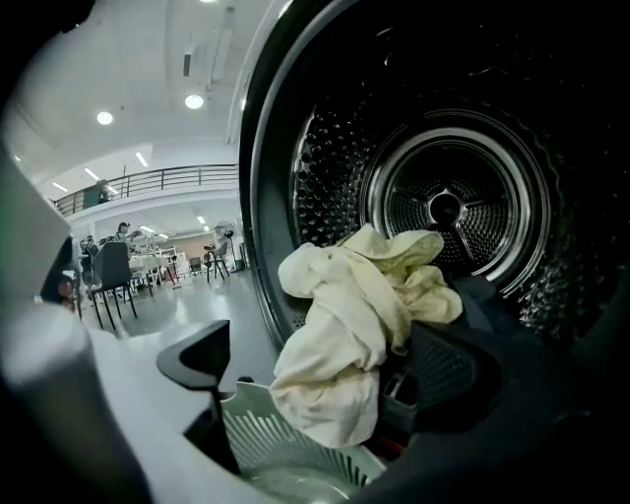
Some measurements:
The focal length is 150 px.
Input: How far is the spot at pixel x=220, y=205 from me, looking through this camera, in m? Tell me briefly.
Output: It's roughly 4.60 m from the lens.
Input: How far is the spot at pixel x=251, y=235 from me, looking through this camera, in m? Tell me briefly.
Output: It's roughly 0.26 m from the lens.
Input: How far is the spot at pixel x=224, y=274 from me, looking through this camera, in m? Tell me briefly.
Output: It's roughly 3.40 m from the lens.
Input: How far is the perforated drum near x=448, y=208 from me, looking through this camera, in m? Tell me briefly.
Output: It's roughly 0.34 m from the lens.
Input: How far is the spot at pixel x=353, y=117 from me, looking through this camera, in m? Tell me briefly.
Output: It's roughly 0.31 m from the lens.
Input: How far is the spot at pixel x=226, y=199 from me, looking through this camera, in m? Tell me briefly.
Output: It's roughly 4.54 m from the lens.
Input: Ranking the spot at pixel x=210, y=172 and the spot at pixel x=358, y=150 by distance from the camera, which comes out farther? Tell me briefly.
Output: That would be the spot at pixel x=210, y=172.
